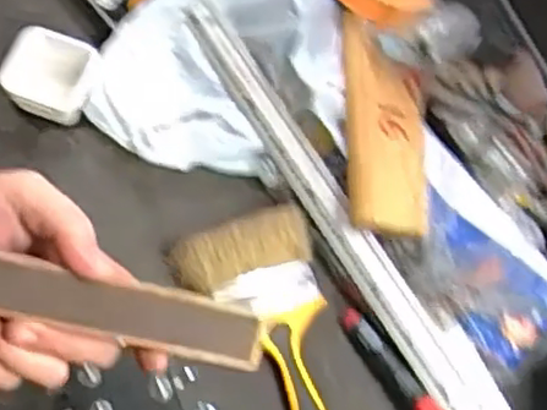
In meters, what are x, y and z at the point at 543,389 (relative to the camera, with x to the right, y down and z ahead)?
(0.232, 0.159, 0.681)

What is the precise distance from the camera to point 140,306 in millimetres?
407

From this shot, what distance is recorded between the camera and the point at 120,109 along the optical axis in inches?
27.88

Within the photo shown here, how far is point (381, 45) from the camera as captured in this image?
0.677 metres

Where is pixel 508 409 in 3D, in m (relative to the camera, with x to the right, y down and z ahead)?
(0.197, 0.172, 0.666)

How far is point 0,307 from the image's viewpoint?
1.296 feet

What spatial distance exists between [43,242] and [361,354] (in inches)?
13.57

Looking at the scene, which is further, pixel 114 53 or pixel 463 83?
pixel 114 53

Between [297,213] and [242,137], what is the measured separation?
8.7cm

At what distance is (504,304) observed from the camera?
668 millimetres

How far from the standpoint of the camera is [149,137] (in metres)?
0.699

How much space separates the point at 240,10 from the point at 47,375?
41.8 cm

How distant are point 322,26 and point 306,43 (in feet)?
0.082

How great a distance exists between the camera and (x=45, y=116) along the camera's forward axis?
707 mm

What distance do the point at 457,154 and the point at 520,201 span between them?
0.071 metres

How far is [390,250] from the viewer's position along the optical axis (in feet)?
2.242

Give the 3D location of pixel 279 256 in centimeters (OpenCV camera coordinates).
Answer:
(0.5, 4.5, 68.9)

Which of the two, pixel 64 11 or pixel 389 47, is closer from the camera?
pixel 389 47

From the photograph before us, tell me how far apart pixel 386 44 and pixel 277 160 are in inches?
5.44

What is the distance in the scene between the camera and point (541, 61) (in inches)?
29.60
